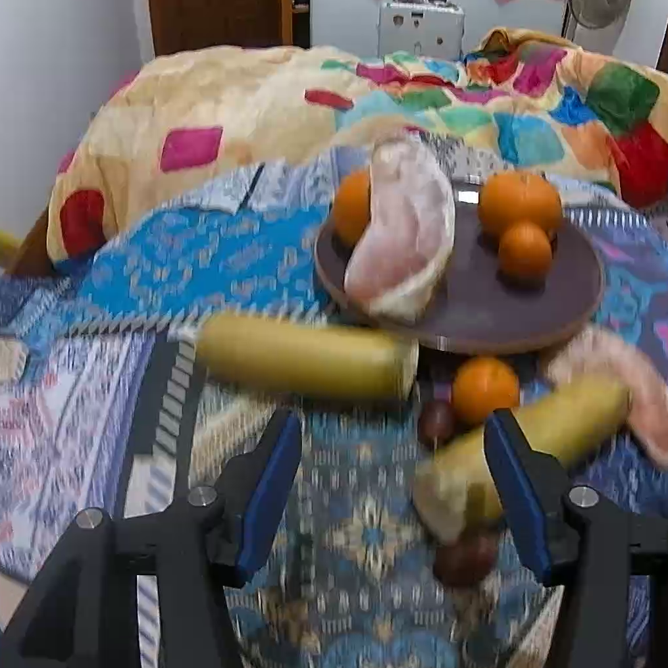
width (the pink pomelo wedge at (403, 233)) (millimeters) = 48
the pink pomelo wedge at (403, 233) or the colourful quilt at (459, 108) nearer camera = pink pomelo wedge
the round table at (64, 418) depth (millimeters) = 176
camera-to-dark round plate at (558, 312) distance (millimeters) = 232
